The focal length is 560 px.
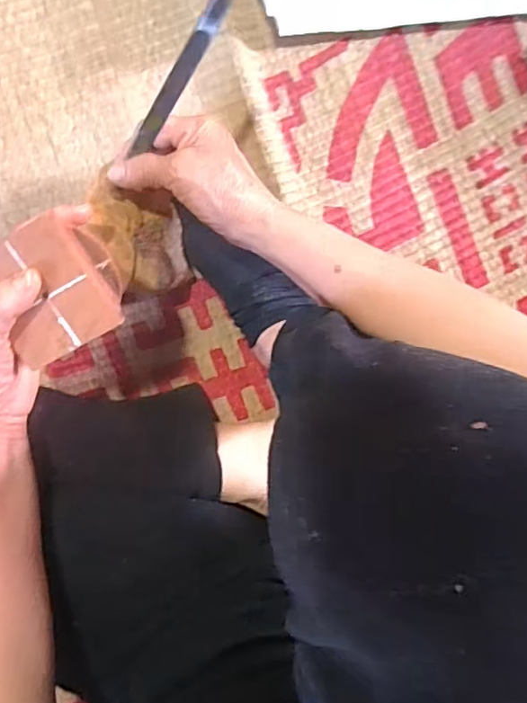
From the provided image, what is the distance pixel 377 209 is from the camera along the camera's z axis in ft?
1.676

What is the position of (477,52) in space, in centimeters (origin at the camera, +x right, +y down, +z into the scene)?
(18.7, -26.7, 49.1)

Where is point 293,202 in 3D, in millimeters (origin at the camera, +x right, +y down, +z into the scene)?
(25, -136, 494)

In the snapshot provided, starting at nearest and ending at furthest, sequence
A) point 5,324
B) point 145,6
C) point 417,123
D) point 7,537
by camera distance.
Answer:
point 5,324 < point 7,537 < point 145,6 < point 417,123

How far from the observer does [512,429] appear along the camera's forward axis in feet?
0.561

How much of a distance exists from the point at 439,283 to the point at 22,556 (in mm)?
302

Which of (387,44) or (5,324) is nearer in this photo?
(5,324)

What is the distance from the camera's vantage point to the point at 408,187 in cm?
51.0

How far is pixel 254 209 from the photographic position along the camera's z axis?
358 millimetres

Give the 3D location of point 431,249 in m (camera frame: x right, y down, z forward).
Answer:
(0.151, -0.098, 0.526)

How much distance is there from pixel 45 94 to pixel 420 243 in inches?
14.15

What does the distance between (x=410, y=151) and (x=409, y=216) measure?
5.8 centimetres

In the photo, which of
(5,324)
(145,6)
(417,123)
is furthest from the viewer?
(417,123)

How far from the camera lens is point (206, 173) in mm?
357

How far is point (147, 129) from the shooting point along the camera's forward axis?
1.219 feet

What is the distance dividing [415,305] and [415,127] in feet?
0.821

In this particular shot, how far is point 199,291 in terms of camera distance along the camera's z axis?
49.8 centimetres

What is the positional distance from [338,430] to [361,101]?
1.227ft

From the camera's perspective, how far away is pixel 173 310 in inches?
19.56

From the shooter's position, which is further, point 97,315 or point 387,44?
point 387,44

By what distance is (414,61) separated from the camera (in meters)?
0.486

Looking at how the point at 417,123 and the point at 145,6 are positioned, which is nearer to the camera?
the point at 145,6

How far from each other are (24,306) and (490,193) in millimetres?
423
